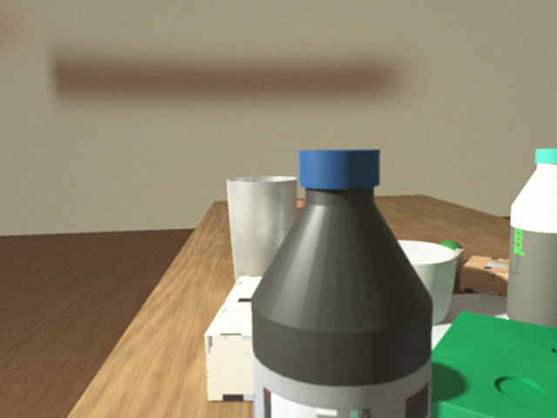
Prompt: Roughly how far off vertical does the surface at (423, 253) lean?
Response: 2°

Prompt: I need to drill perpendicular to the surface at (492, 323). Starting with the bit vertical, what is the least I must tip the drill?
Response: 0°

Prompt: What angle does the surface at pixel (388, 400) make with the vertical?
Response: 0°

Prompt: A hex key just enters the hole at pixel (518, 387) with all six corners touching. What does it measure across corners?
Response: 3.0 cm

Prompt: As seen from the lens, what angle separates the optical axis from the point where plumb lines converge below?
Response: 82°

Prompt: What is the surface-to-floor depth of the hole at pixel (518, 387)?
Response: 0.3 cm

